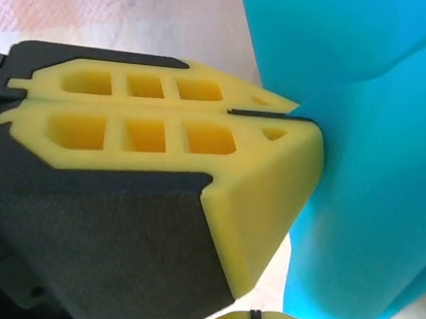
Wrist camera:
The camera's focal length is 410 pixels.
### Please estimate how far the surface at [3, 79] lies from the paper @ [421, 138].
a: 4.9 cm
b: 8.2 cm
b

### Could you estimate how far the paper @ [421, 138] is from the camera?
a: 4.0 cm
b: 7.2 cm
b

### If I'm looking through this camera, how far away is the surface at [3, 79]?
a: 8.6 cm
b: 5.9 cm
a

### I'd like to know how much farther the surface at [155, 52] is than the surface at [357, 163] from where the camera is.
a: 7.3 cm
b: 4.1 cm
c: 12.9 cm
a

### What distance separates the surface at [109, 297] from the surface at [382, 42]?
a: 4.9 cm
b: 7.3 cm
b

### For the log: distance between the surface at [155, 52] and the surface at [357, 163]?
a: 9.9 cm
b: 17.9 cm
a

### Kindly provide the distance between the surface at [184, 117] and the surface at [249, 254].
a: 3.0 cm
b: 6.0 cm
a

